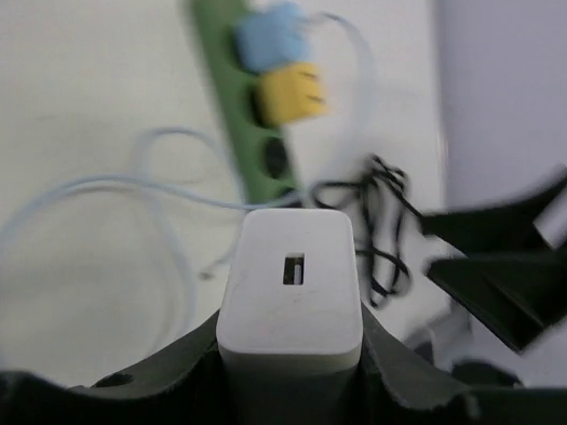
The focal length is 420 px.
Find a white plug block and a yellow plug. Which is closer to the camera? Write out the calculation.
White plug block: pixel (291, 310), depth ≈ 9.3 cm
Yellow plug: pixel (291, 91), depth ≈ 32.5 cm
Compare the depths: 9.3 < 32.5
Closer to the camera: white plug block
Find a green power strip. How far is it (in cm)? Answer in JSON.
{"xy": [261, 158], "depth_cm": 35.8}
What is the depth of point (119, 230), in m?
0.291
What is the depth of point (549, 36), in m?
0.657
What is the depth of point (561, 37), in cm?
64.7
